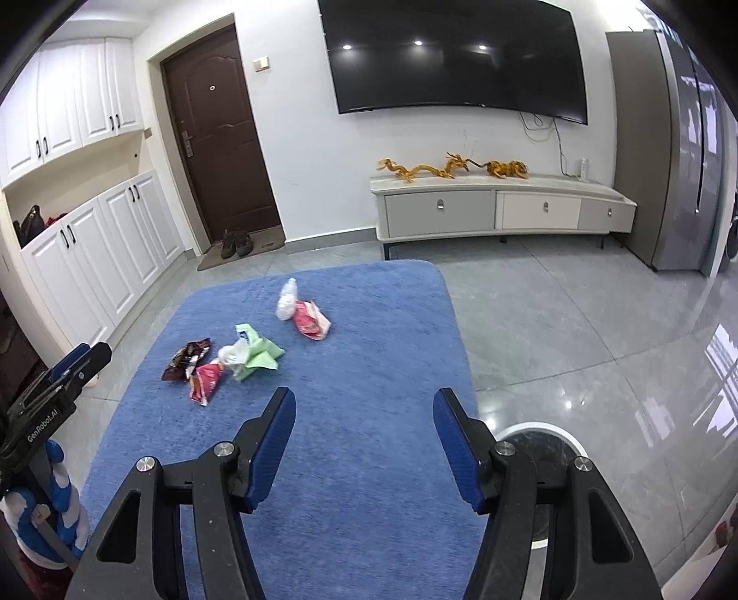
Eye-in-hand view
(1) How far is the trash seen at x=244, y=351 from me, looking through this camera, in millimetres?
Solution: Roughly 361 millimetres.
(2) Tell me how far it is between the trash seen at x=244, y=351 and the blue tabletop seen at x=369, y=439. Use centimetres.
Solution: I'd say 20.2 centimetres.
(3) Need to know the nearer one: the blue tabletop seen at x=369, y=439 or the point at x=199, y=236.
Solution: The closer one is the blue tabletop seen at x=369, y=439.
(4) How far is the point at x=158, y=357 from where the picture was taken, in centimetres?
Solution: Its depth is about 45.0 centimetres.
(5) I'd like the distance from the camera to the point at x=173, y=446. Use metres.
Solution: Its depth is about 0.298 metres.
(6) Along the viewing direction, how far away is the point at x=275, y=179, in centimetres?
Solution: About 149.7 centimetres from the camera.
